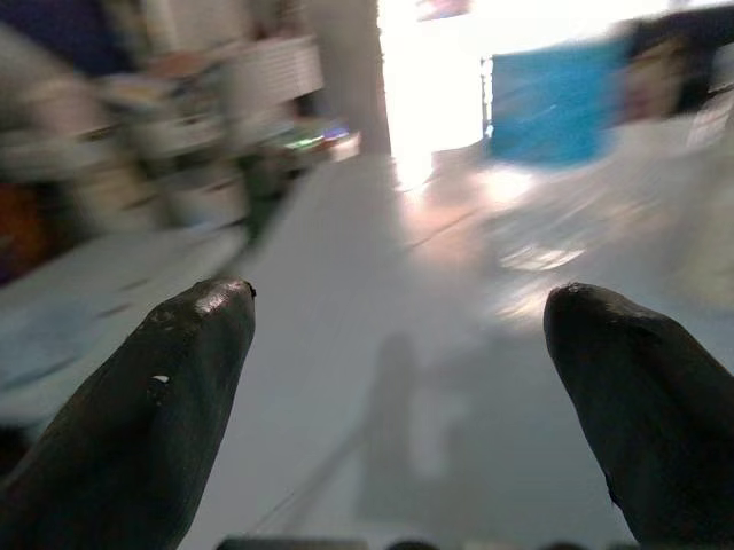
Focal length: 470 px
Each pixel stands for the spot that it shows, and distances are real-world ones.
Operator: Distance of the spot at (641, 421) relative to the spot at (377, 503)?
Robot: 13.0 cm
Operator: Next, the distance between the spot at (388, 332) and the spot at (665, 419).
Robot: 21.0 cm
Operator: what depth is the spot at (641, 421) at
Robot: 6.7 cm
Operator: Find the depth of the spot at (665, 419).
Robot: 6.2 cm
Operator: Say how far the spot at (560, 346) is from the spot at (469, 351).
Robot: 15.1 cm
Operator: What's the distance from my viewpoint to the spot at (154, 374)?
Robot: 6.2 cm
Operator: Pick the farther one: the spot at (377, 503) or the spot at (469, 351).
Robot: the spot at (469, 351)
